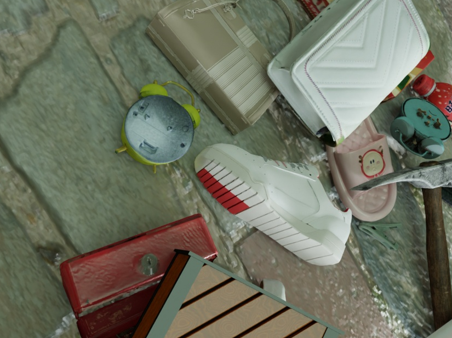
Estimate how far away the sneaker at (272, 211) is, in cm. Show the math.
Edge pixels: (198, 154), (344, 249)
Physical span across the line of sight ≈ 23.3 cm
Span in the image = √((344 - 198)² + (249 - 154)²) = 174 px
Focal length ≈ 500 px
Depth = focal length × physical span / span in the image = 500 × 23.3 / 174 = 67.0 cm
